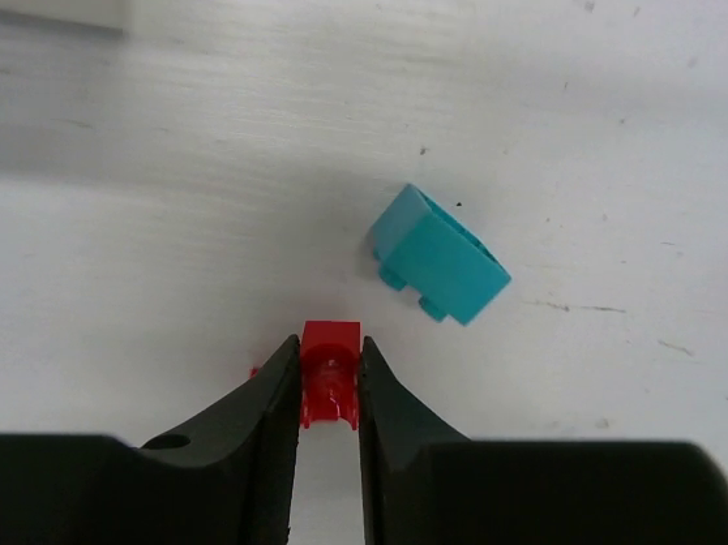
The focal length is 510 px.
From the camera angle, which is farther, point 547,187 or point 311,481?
point 311,481

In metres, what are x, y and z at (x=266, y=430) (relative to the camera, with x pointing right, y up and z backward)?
(-0.016, -0.026, -0.082)

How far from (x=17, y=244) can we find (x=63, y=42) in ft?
0.203

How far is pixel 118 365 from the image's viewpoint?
173 mm

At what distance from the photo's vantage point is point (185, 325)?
16.9 centimetres

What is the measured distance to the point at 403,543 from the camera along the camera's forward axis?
0.051 m

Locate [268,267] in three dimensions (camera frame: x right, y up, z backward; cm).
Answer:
(-3.1, 0.1, -16.4)

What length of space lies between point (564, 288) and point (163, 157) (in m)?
0.136

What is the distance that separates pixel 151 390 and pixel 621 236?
0.169 m

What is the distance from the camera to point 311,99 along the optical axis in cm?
14.6

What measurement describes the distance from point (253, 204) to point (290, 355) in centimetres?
5.3

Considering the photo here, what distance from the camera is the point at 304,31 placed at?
0.459 ft

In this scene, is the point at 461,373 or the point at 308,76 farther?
the point at 461,373

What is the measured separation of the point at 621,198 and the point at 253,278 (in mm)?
121

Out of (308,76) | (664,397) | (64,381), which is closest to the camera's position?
(308,76)

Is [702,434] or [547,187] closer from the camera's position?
[547,187]

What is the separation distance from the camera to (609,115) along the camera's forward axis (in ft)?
0.509

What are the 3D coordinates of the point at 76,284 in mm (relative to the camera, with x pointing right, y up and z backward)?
(-92, -4, -161)

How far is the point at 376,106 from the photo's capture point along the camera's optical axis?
0.149 meters

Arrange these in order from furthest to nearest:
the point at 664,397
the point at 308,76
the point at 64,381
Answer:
the point at 664,397
the point at 64,381
the point at 308,76

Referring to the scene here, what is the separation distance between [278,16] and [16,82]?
7.4 centimetres

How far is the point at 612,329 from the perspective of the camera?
18.4 centimetres

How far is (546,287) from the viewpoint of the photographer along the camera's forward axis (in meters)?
0.175
